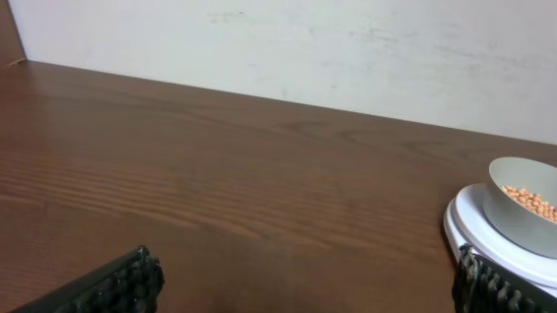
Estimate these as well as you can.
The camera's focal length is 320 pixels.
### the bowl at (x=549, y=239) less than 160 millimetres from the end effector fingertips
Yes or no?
No.

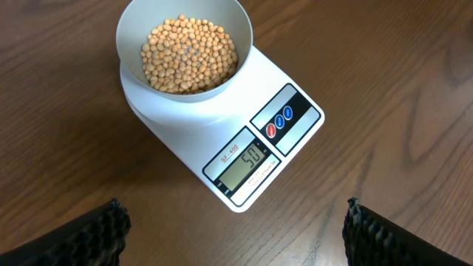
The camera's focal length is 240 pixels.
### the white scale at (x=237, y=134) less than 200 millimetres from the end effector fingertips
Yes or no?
Yes.

